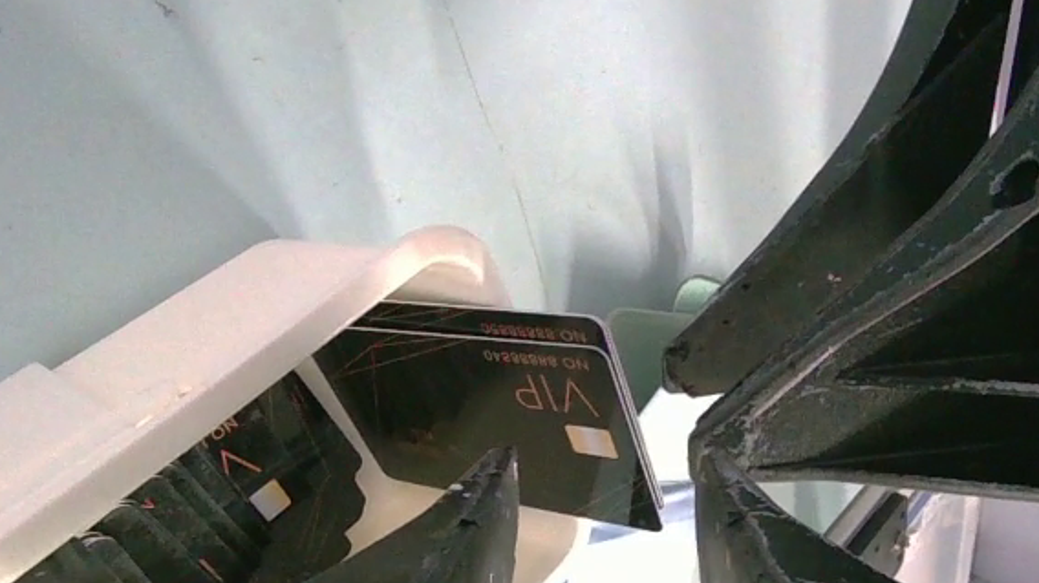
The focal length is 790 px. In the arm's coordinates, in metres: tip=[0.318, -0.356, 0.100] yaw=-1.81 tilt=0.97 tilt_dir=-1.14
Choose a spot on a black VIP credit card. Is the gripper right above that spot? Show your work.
Black VIP credit card: at (450, 397)
Where the gripper would land: (468, 413)
Gap right in the picture ~ 0.000 m
Gap up in the picture ~ 0.002 m
Picture right, in the arm's axes = (cos(yaw), sin(yaw)) = (cos(-1.81), sin(-1.81)) = (-0.237, -0.972)
Picture up, in the arm's axes = (-sin(yaw), cos(yaw)) = (0.972, -0.237)
Move = gap right * picture right + gap up * picture up = 0.000 * (-0.237, -0.972) + 0.002 * (0.972, -0.237) = (0.002, 0.000) m
Goal = tip + move = (0.318, -0.356) + (0.002, 0.000) = (0.320, -0.356) m
Distance to move = sqrt(0.002**2 + 0.000**2) = 0.002 m
Lined up (within 0.02 m)? 0.002 < 0.02, so yes
